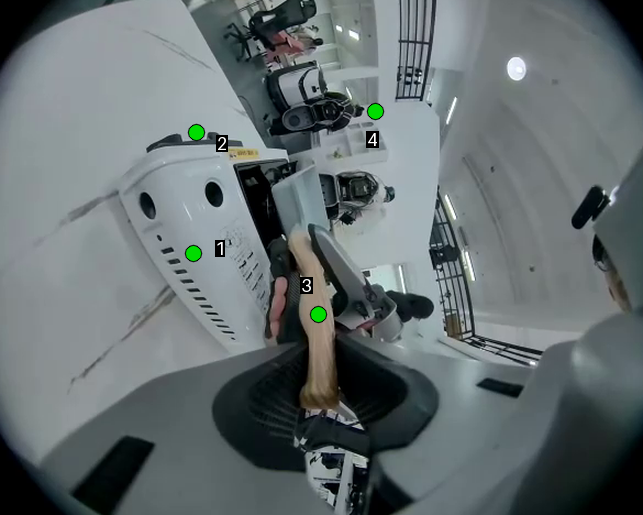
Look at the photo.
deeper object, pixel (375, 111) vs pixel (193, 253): pixel (375, 111)
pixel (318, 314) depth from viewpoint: 104 millimeters
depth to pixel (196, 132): 176 millimeters
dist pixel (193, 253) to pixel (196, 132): 208 millimeters
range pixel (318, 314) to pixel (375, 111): 4384 millimeters
